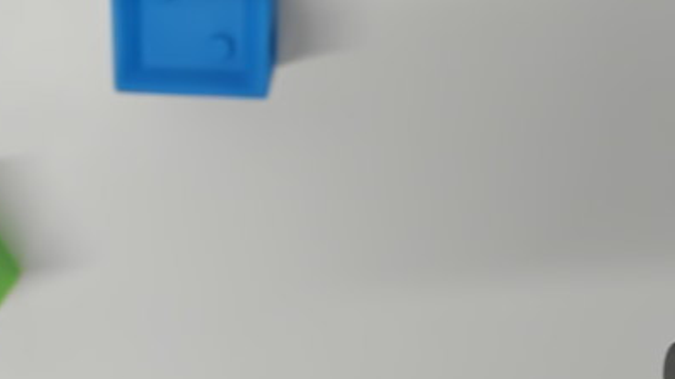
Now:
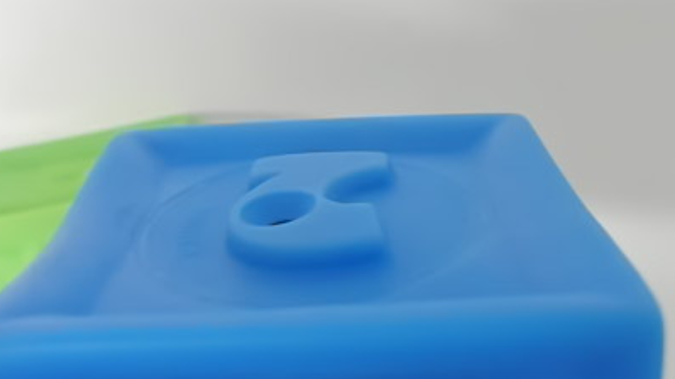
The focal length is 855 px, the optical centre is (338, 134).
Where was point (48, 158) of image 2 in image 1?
out of view
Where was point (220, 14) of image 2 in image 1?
out of view
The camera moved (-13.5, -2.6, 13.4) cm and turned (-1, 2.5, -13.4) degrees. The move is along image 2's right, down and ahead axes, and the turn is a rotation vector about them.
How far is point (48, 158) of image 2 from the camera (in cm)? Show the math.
In image 1: out of view, so can't triangulate
Estimated depth ≈ 21.0 cm
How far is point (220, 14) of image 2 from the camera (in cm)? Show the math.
In image 1: out of view, so can't triangulate
Estimated depth ≈ 20.9 cm
